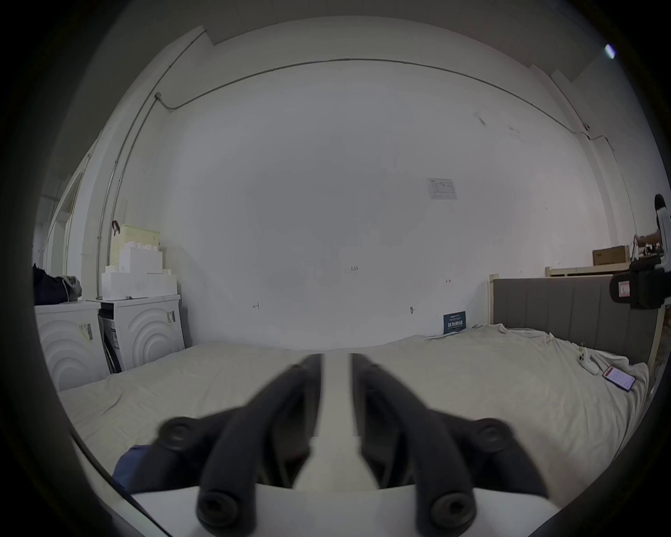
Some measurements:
[request] From the camera, how far is the spot at x=444, y=215?
[reply] Around 117.1 cm.
[request] What distance separates the spot at x=473, y=392 from the camera?
[reply] Somewhere near 43.8 cm.
[request] How far away from the viewer does the spot at x=208, y=222 sit?
[reply] 123.3 cm, roughly.
[request] I'd like to know the distance between the spot at x=444, y=215 and the spot at x=208, y=222.
[reply] About 166.7 cm apart.
